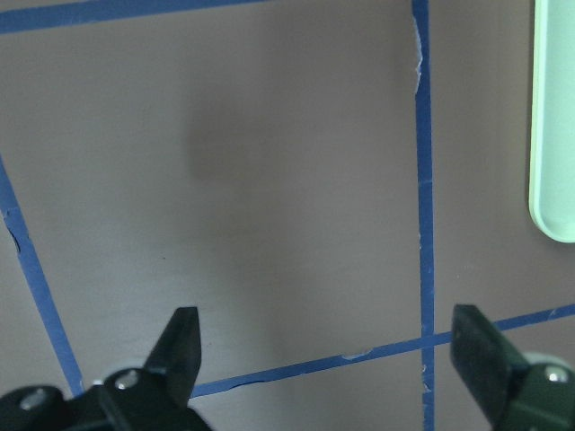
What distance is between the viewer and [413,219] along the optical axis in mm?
273

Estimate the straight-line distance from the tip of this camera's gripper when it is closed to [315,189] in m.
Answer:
0.111

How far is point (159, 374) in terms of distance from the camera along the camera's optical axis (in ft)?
0.356

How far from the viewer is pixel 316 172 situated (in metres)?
0.253

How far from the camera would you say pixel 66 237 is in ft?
0.795

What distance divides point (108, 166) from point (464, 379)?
20.3 centimetres

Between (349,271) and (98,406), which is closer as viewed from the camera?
(98,406)

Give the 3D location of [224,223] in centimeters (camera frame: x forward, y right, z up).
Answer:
(25.4, -4.3, -0.5)

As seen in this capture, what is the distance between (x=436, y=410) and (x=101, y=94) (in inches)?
12.71

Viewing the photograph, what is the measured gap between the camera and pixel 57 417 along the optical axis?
0.303ft

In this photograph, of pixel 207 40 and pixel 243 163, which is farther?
pixel 243 163

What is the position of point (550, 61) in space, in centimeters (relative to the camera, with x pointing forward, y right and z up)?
(25.1, 15.3, 9.2)

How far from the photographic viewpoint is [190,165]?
240 millimetres

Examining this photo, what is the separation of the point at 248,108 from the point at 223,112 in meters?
0.014

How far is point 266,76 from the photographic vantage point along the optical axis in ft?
0.759

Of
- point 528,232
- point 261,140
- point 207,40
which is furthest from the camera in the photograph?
point 528,232

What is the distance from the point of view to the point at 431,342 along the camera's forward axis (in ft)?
1.007

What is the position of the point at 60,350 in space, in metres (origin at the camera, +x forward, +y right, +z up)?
(0.264, -0.147, -0.086)

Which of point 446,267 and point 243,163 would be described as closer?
point 243,163

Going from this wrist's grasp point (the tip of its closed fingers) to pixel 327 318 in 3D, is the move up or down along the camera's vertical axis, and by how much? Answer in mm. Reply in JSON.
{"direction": "down", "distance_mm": 32}

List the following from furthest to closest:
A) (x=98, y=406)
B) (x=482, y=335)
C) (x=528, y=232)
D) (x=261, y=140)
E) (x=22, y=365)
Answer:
(x=528, y=232), (x=22, y=365), (x=261, y=140), (x=482, y=335), (x=98, y=406)

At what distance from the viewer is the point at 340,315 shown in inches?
11.32

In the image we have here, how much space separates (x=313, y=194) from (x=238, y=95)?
0.073 m

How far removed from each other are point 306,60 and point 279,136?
0.044 meters

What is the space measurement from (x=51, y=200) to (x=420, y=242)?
0.226 meters

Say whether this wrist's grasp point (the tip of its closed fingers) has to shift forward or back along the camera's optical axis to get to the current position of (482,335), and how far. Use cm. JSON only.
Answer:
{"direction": "back", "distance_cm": 3.9}

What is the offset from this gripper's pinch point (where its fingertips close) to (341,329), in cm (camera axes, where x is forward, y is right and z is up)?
(13.2, 2.1, -4.2)
